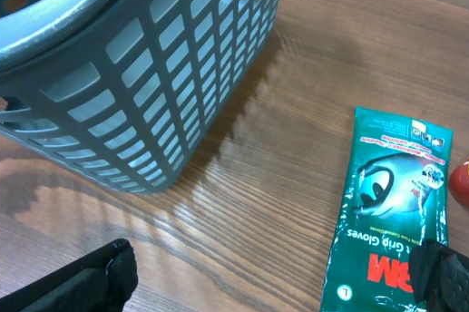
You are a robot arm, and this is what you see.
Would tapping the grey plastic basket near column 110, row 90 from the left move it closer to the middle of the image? yes
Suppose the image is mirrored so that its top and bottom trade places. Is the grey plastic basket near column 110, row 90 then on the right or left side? left
